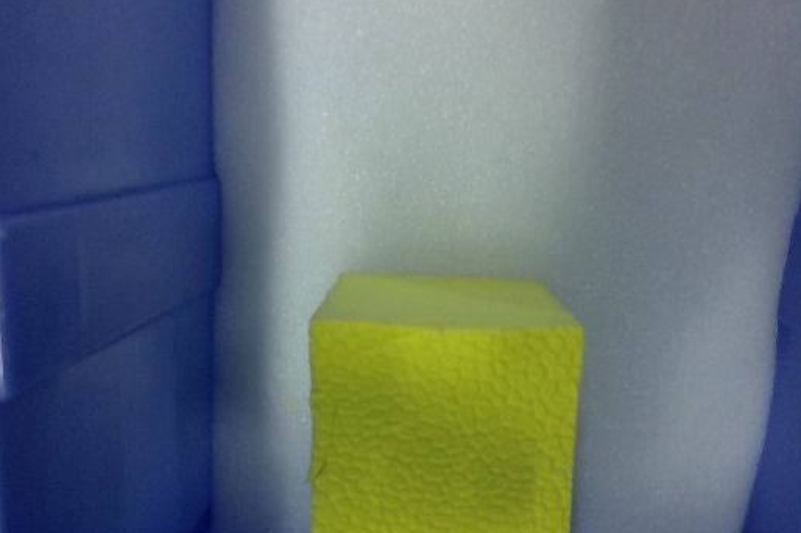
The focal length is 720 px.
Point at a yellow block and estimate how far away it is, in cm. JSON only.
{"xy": [444, 440], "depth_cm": 15.8}
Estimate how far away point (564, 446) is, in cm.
15.7
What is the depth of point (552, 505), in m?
0.16
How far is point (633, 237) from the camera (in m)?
0.20
